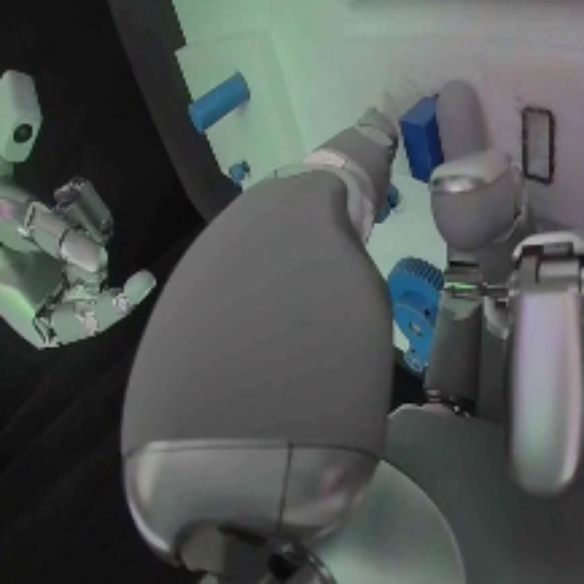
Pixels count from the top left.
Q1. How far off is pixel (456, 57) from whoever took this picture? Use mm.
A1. 106 mm

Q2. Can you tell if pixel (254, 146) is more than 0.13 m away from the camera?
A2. yes

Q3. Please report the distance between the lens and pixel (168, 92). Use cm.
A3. 45.0 cm

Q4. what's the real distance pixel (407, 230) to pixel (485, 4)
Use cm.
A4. 12.3 cm

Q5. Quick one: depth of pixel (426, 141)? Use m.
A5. 0.116 m

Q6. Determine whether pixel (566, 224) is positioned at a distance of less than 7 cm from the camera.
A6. no

